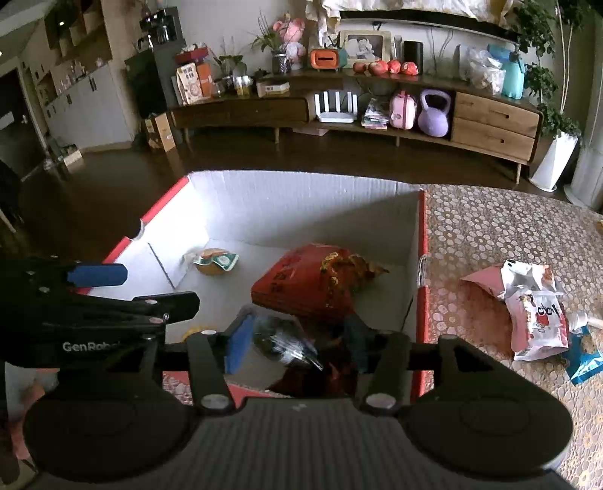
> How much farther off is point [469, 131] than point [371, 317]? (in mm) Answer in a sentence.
The gap is 938 mm.
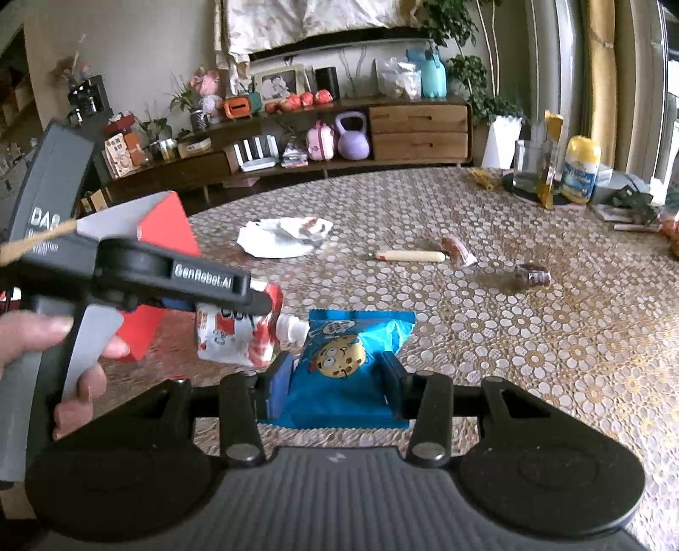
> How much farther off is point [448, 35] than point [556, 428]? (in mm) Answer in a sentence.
The gap is 1153 mm.
